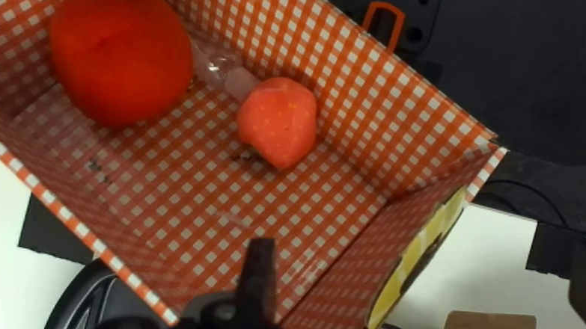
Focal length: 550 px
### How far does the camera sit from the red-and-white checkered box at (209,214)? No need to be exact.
approximately 34 cm

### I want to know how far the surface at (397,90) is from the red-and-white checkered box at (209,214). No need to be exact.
approximately 14 cm

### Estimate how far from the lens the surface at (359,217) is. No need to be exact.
approximately 35 cm

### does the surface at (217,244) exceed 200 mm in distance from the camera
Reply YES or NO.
YES

